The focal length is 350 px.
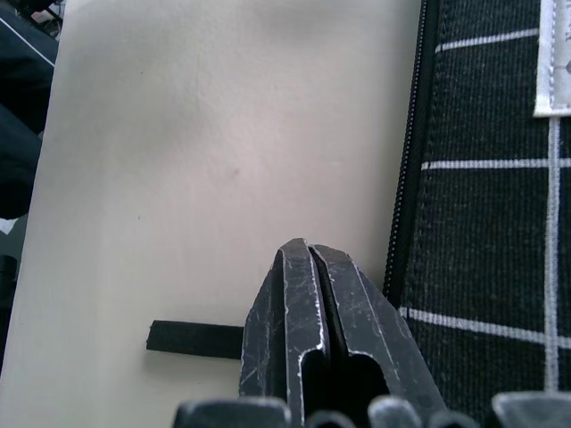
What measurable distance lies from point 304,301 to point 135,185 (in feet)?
0.41

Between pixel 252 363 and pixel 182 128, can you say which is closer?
pixel 252 363

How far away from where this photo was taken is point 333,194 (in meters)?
0.13

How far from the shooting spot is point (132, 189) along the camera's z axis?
16.4 centimetres

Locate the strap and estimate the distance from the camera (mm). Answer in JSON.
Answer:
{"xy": [192, 339], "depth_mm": 123}

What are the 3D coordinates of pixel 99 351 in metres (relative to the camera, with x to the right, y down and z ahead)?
(-0.072, 0.055, 0.138)

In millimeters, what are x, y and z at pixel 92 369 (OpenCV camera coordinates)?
(-74, 61, 136)

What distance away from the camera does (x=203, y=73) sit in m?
0.18

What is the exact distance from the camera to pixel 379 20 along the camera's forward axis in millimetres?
152

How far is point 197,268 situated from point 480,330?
96 mm

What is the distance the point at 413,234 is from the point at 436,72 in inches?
2.28

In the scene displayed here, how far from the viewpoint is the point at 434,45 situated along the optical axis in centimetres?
12.4

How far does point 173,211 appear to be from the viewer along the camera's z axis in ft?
0.50

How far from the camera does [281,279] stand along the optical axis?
0.242ft

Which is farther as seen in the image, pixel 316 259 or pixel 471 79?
pixel 471 79

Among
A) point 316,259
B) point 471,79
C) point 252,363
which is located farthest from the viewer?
point 471,79

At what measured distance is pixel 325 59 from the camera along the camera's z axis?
15.6cm

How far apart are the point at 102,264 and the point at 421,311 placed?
13.2 centimetres
